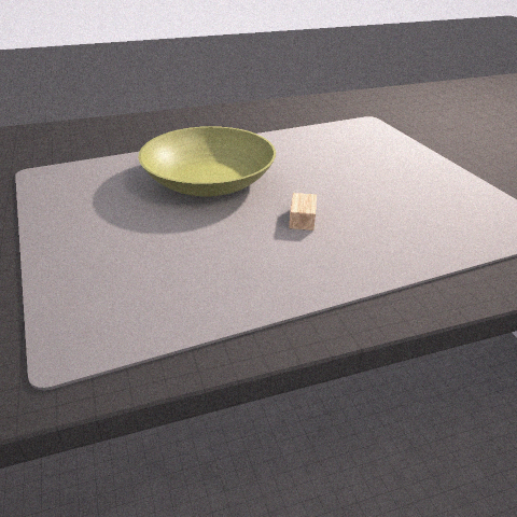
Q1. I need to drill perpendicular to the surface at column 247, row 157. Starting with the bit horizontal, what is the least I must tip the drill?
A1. Roughly 51°

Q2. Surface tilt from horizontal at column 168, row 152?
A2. Roughly 46°

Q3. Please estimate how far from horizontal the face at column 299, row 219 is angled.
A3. Roughly 89°

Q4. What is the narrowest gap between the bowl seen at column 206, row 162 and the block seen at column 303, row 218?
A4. Roughly 4.0 centimetres

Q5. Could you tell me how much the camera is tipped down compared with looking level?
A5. Roughly 36°

